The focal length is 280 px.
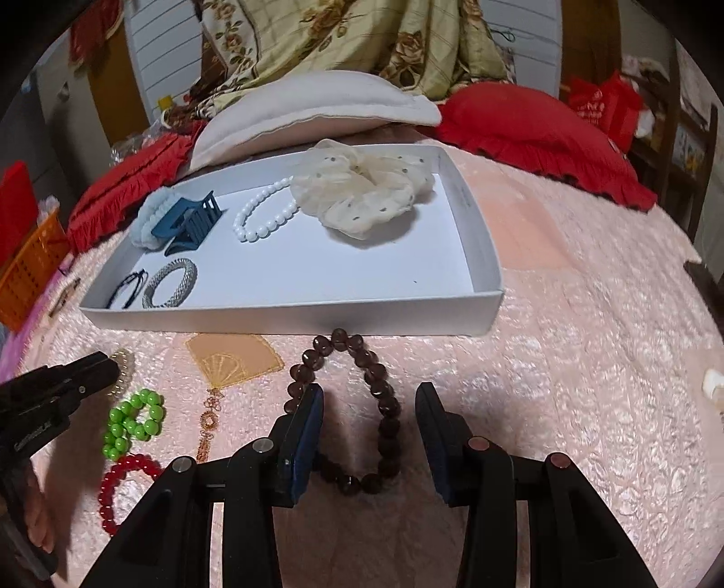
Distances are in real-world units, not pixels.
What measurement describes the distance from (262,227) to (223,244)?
0.133 feet

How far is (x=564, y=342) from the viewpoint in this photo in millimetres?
130

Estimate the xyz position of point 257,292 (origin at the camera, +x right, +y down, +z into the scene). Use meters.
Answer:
(-0.070, -0.019, 0.173)

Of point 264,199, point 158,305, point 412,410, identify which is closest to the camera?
point 412,410

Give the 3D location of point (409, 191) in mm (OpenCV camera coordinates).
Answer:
(31, -92, 179)

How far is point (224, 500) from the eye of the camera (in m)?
0.052

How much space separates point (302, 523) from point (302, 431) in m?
0.052

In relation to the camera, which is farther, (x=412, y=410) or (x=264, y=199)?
(x=264, y=199)

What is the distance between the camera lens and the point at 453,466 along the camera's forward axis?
0.228ft

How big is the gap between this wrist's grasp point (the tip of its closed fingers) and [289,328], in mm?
55

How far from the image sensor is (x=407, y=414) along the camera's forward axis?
12.1 centimetres

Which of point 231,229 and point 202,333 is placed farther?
point 231,229

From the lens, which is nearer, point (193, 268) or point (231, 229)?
point (193, 268)

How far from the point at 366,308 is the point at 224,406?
0.091 m

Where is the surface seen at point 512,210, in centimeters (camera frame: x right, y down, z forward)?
(12.8, -9.6, 20.3)

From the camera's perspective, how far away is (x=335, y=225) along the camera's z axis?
0.597 feet

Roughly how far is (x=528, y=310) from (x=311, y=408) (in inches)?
5.21

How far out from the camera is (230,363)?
0.476 feet

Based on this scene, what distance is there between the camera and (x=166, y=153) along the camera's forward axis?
30.6 centimetres

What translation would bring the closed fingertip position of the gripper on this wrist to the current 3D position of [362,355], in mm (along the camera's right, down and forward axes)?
(-2, -20, 5)

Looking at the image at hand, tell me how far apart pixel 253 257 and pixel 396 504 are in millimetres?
187

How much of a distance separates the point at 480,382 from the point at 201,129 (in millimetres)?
513

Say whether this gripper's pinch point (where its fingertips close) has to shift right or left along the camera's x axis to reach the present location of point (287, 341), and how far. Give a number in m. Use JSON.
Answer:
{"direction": "left", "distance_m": 0.044}

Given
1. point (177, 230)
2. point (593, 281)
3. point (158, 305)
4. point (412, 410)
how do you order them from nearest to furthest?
point (412, 410) < point (593, 281) < point (158, 305) < point (177, 230)

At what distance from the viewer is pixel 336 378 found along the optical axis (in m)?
0.135

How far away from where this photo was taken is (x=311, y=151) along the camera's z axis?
8.48 inches

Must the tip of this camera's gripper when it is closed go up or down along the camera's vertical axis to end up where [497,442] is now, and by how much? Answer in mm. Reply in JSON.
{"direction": "down", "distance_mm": 18}
